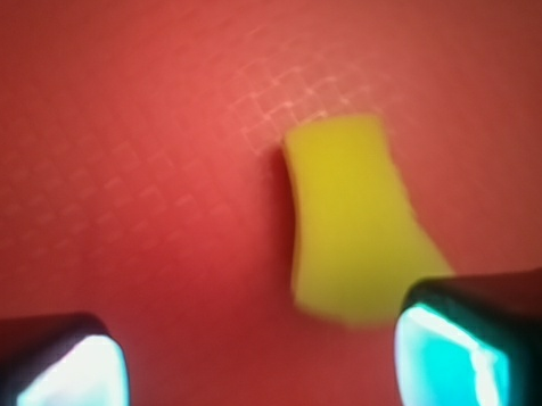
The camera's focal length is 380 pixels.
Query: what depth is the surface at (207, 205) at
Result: 0.133 metres
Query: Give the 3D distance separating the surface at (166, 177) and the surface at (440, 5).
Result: 0.121 metres
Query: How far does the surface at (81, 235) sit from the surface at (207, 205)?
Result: 0.046 metres
